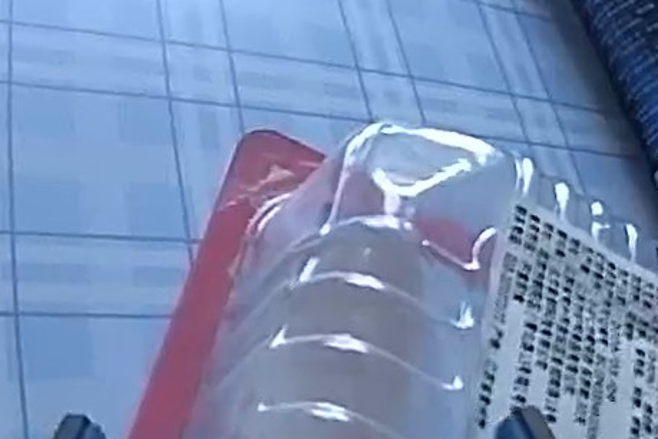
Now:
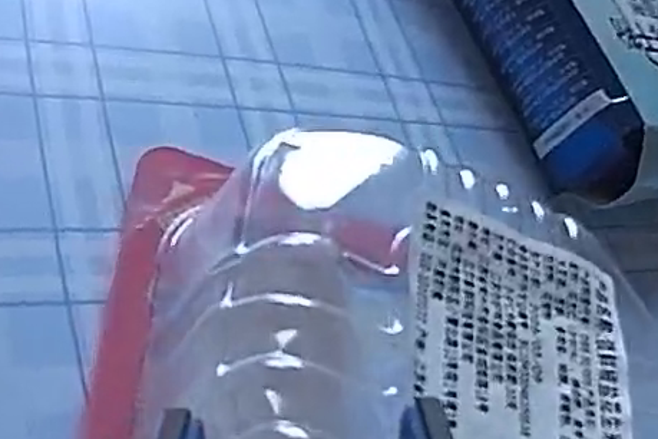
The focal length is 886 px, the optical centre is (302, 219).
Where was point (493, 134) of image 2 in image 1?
[616, 160]
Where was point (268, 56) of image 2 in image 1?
[401, 69]
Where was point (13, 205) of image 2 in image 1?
[147, 213]
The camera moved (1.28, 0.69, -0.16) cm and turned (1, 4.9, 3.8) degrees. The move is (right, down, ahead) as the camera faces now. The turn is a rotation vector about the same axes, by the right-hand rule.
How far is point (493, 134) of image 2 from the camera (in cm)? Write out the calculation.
In image 1: (616, 160)
Lens distortion: too large to triangulate
Depth: about 26.3 cm
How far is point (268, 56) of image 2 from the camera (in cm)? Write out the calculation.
In image 1: (401, 69)
Lens distortion: small
With the camera's turn undone = (401, 69) rotated by (-1, -4.9, -3.8) degrees = (315, 82)
Disparity in x = 315 - 268 = 47 px
Pixels from centre = 315 - 302 = 13 px
Depth = (focal length * move right - pixels from centre * move ahead) / disparity = (886 * 1.28 - 13 * (-0.16)) / 47 = (1134.08 - (-2.08)) / 47 = 1136.16 / 47 = 24.2 cm
